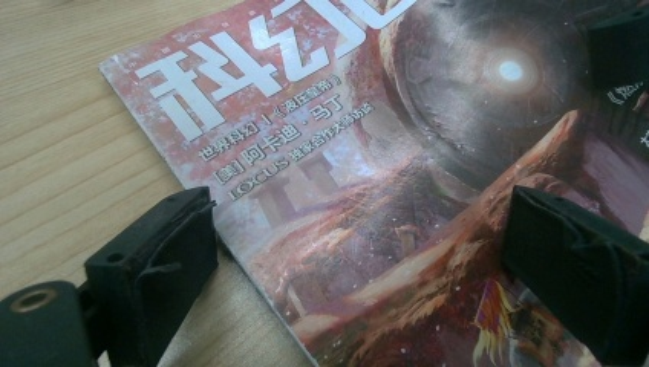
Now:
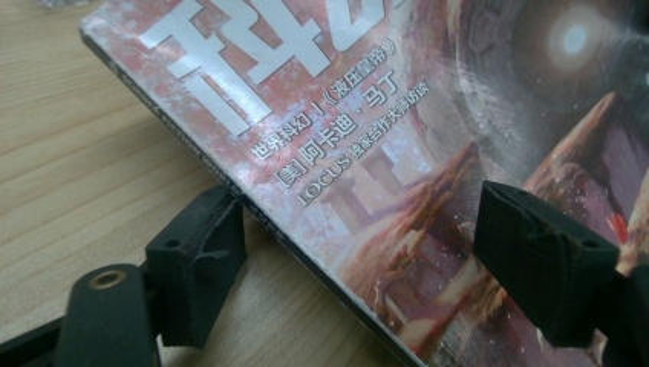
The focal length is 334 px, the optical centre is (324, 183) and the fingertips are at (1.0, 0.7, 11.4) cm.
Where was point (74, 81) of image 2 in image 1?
[84, 64]
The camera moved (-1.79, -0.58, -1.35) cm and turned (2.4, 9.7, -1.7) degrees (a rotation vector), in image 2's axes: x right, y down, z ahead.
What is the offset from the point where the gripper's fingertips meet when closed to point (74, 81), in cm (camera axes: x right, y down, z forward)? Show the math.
Same point in image 1: (84, 64)
Lens distortion: small
Without the rotation = (84, 64) rotated by (-2.4, -9.7, 1.7) degrees = (-5, 54)
Disparity in x = -5 - 74 = -79 px
Pixels from centre = -5 - 324 = -329 px
Depth = (focal length · move right - pixels from centre · move ahead) / disparity = (334 · (-1.79) - (-329) · (-1.35)) / (-79) = (-597.86 - 444.15) / (-79) = -1042.01 / (-79) = 13.2 cm
Right of the camera = (x - centre x) · depth / focal length = (74 - 324) · 13.2 / 334 = -9.9 cm
Down from the camera = (y - centre y) · depth / focal length = (81 - 183) · 13.2 / 334 = -4.0 cm
Offset = (right, down, depth) - fingertips = (-9.9, -4.0, 13.2) - (1.0, 0.7, 11.4) = (-10.9, -4.7, 1.8) cm
Between the fingers? no
